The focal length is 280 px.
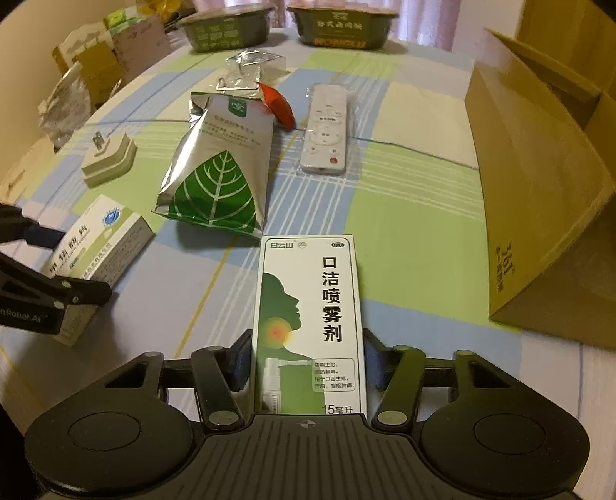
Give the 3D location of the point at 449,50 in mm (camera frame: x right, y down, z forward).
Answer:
(693, -1055, 984)

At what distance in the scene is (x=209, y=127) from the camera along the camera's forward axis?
196 millimetres

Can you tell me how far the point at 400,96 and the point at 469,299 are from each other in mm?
289

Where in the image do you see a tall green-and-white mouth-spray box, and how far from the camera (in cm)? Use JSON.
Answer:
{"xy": [308, 327], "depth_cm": 12.9}

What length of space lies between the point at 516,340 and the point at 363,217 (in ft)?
0.488

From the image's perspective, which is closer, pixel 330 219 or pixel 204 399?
pixel 204 399

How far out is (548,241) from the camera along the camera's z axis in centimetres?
11.0

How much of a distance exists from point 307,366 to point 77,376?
0.583 ft

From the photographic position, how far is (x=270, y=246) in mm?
154

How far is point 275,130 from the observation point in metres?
0.280

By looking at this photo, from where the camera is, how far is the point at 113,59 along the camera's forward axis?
704mm

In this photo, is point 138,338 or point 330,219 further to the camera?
point 330,219

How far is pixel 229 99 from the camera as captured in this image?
0.714 ft

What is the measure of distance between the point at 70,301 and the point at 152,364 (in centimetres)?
12.1

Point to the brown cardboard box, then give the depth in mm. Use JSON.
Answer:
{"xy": [539, 215], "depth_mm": 121}

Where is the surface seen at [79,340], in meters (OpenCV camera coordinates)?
(-0.176, 0.058, 0.165)

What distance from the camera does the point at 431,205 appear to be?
0.728 feet

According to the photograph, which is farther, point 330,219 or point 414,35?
point 414,35

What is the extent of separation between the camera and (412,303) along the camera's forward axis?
0.178 metres
